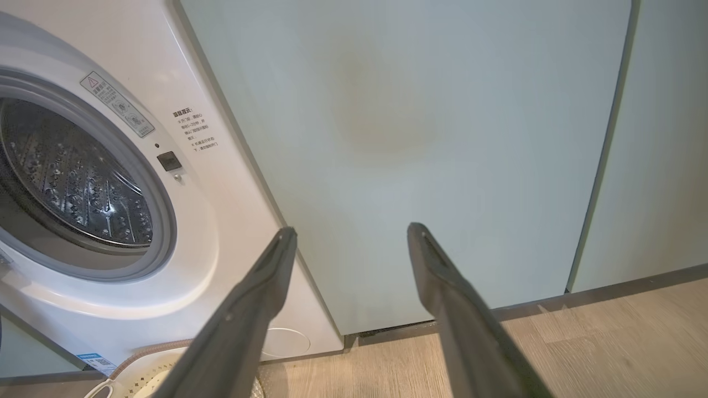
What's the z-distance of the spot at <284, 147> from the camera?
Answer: The range from the camera to the spot at <284, 147> is 307 millimetres.
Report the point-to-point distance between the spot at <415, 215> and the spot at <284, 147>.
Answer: Measured in 3D, the distance from the spot at <415, 215> to the spot at <284, 147> is 194 millimetres.
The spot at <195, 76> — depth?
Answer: The estimated depth of the spot at <195, 76> from the camera is 263 millimetres.
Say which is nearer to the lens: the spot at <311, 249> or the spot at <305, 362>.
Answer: Between the spot at <311, 249> and the spot at <305, 362>, the one closer to the camera is the spot at <311, 249>.
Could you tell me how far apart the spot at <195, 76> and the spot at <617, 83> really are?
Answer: The vector from the spot at <195, 76> to the spot at <617, 83> has a length of 453 millimetres.
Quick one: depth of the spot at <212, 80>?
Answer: The spot at <212, 80> has a depth from the camera of 266 millimetres.
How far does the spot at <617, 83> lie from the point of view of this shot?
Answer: Along the camera's viewing axis, the spot at <617, 83> is 283 millimetres out.
